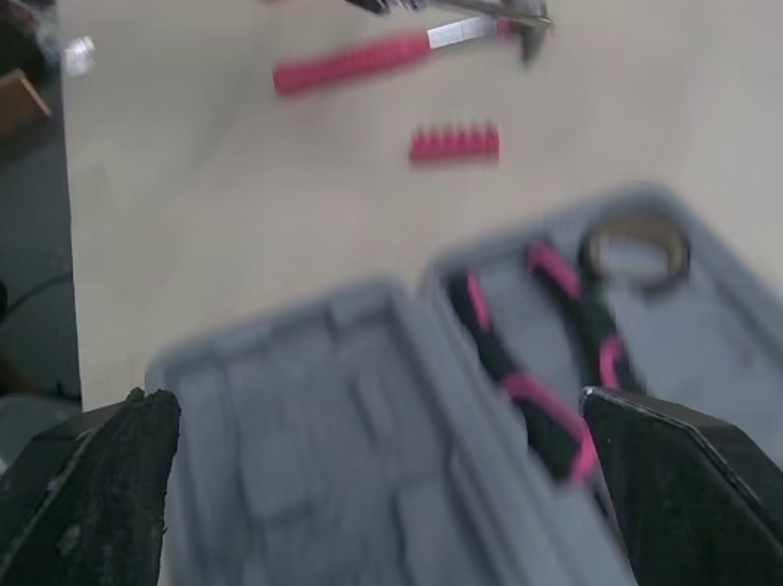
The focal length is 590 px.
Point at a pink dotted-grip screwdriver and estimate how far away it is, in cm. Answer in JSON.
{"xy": [382, 55], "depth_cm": 36.7}
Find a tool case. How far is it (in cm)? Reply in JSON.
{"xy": [373, 542], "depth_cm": 20.4}
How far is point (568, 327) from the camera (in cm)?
24.0
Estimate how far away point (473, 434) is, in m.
0.22
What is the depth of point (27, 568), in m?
0.05
